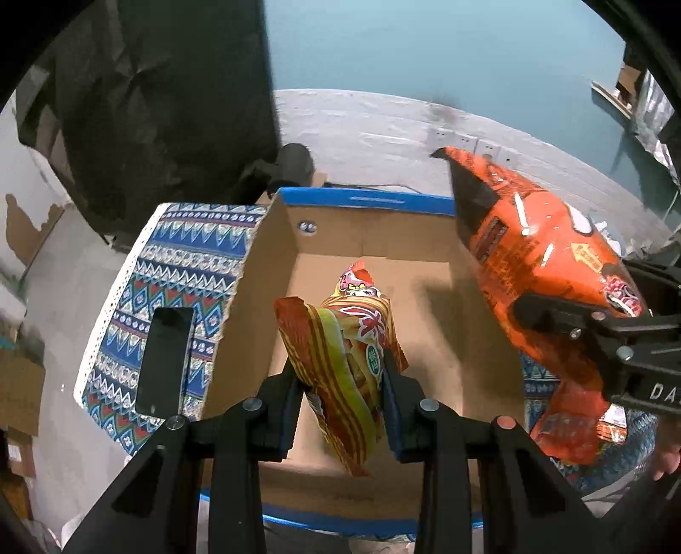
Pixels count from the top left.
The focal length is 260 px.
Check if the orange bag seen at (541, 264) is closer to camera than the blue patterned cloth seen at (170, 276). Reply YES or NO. YES.
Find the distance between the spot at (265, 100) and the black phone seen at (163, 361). ~737 millimeters.
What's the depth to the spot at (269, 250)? ~265 millimeters.
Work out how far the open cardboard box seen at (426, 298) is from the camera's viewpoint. ~316 millimeters.
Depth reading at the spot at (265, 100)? ~614 millimeters.
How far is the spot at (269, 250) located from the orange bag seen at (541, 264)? ~240 millimeters.
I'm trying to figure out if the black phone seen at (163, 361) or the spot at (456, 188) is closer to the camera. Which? The spot at (456, 188).
